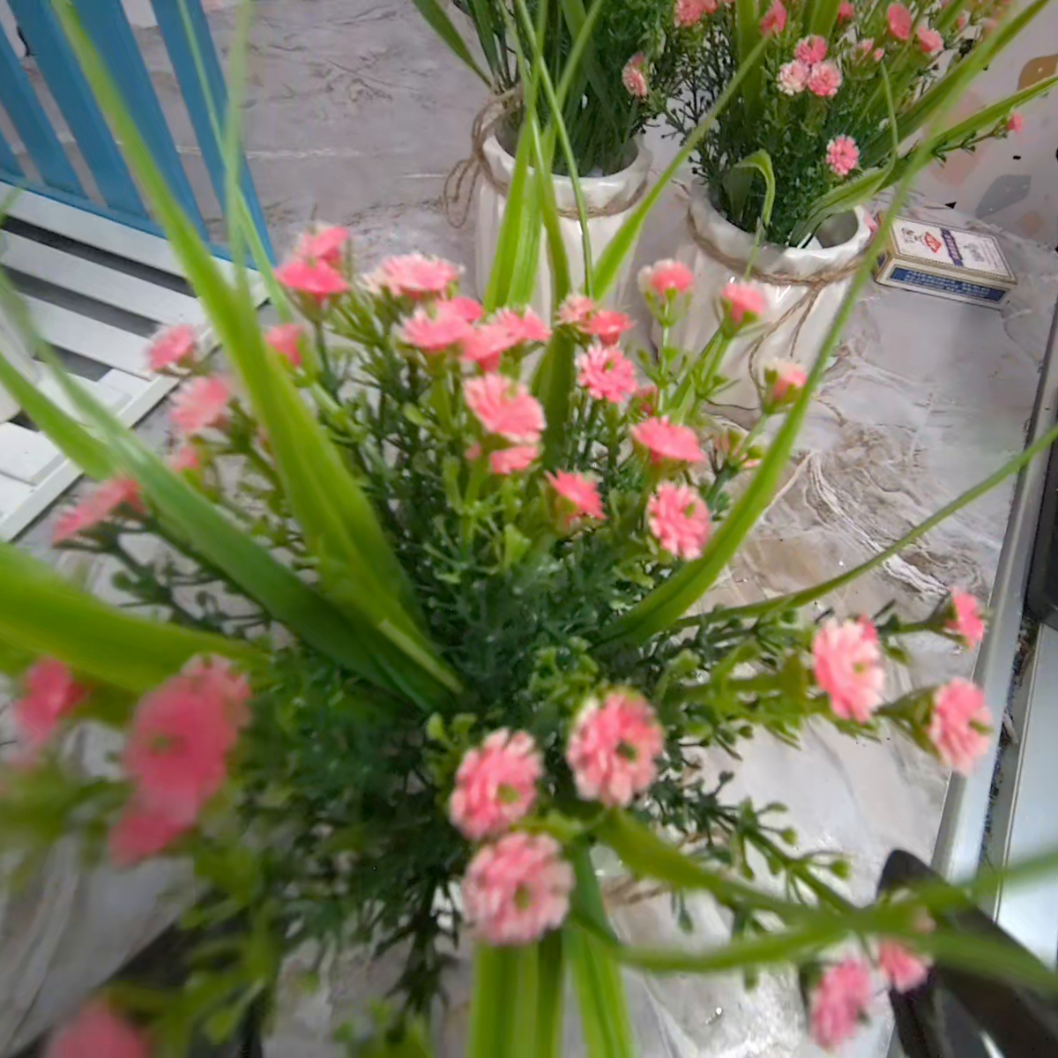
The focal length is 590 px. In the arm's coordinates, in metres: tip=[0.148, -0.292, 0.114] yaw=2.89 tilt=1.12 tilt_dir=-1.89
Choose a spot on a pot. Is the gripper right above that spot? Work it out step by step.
Pot: at (802, 277)
Going straight down, the gripper lands at: (529, 949)
Error right in the image ≈ 0.103 m
Error up in the image ≈ 0.232 m
Image right, in the arm's axes = (cos(yaw), sin(yaw)) = (cos(2.89), sin(2.89)) = (-0.969, 0.249)
Image up, in the arm's axes = (-sin(yaw), cos(yaw)) = (-0.249, -0.969)
Move = error right · image right + error up · image up = 0.103 · (-0.969, 0.249) + 0.232 · (-0.249, -0.969) = (-0.158, -0.199) m
New position = tip + move = (0.148, -0.292) + (-0.158, -0.199) = (-0.010, -0.491) m
Distance to move = √((-0.158)² + (-0.199)²) = 0.254 m
Lined up (within 0.02 m)? 0.254 ≥ 0.02, so no
